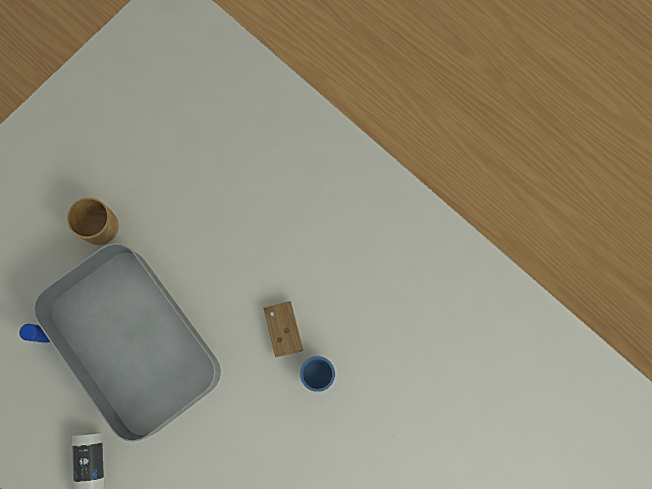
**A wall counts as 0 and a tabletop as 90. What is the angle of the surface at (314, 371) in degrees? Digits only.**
90

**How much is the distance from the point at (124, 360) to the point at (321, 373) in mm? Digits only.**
324

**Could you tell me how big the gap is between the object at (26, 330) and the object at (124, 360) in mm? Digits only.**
5

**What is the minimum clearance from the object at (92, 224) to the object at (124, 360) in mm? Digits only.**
24

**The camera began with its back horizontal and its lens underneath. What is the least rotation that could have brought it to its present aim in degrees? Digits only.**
11

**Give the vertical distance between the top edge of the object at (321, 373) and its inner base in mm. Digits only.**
40

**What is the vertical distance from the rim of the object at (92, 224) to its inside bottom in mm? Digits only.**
65

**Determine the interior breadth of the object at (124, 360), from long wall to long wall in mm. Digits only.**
179

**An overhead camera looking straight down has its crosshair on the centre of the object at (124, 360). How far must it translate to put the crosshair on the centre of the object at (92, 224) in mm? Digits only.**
208

